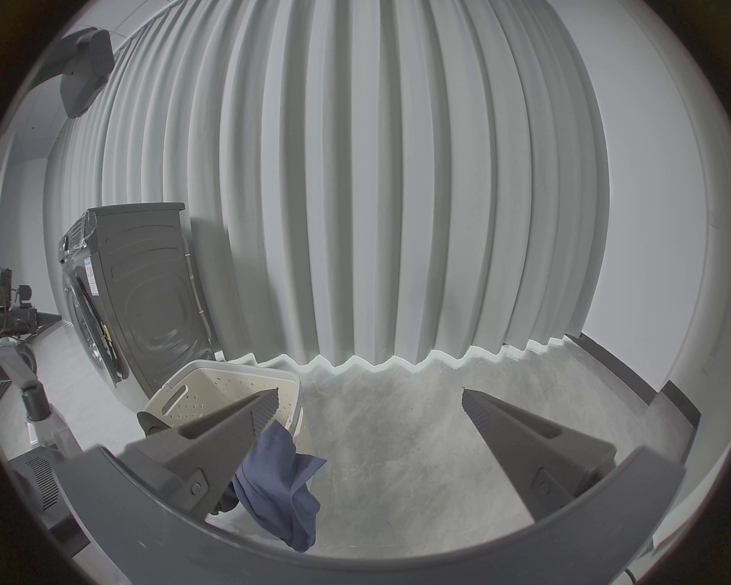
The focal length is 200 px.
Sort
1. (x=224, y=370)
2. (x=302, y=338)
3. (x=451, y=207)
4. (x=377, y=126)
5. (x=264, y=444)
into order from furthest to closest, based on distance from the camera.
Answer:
(x=302, y=338) > (x=451, y=207) > (x=377, y=126) > (x=224, y=370) > (x=264, y=444)

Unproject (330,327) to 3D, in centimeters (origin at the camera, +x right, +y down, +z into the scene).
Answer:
(-15.9, 15.6, 87.1)

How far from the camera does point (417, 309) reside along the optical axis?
863 mm

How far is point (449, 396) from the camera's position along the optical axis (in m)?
0.764

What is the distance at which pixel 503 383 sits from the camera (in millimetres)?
787

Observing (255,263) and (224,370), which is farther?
(255,263)

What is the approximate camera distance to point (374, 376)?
916 mm

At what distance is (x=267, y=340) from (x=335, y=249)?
23.42 inches

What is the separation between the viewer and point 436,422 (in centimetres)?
64.9

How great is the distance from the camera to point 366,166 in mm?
684

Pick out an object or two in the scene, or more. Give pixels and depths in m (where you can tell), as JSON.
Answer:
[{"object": "hanging navy cloth", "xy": [277, 480]}, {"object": "basket", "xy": [221, 373], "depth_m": 0.468}]

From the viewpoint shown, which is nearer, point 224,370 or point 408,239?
point 224,370

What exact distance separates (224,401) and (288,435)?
1.327 feet

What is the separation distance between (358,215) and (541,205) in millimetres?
881

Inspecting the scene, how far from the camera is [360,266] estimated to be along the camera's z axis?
83.4cm

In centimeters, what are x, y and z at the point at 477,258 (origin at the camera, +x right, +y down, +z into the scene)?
(48.2, -14.8, 78.3)

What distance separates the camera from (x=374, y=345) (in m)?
0.914

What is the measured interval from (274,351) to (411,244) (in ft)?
2.875
